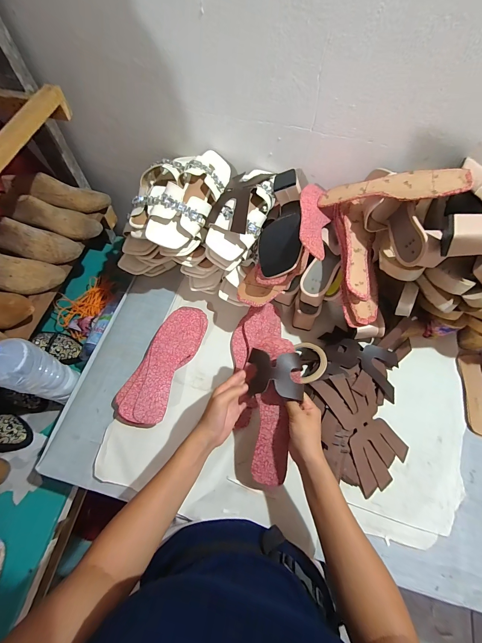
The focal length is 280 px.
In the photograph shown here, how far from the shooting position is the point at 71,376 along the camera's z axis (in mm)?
609

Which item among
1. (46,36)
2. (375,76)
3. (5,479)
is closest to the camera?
(375,76)

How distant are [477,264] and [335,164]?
329 mm

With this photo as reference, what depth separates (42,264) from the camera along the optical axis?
62.0cm

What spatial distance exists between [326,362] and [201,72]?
0.595m

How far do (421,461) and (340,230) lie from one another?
0.472 metres

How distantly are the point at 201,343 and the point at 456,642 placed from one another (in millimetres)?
1434

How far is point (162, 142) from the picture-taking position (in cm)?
65.3

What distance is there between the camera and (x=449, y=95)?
0.442 meters

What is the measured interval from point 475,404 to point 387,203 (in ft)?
1.474

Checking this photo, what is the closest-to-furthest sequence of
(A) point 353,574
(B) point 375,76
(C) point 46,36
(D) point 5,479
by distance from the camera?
(A) point 353,574 < (B) point 375,76 < (C) point 46,36 < (D) point 5,479

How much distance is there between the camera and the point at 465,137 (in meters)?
0.487

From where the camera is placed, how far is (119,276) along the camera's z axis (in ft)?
2.707

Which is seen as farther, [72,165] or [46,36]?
[72,165]

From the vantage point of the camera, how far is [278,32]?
0.431m

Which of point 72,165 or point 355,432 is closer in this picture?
point 355,432

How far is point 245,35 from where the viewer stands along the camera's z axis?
0.446 metres

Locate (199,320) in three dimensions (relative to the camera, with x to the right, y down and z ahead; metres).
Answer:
(-0.091, -0.001, 0.612)

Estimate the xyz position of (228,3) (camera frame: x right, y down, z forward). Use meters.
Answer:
(-0.018, -0.476, 0.417)

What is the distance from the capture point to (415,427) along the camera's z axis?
1.815 ft

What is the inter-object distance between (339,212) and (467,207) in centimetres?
20.5

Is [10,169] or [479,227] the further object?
[10,169]

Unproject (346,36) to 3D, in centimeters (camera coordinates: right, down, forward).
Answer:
(15.7, -42.5, 41.7)
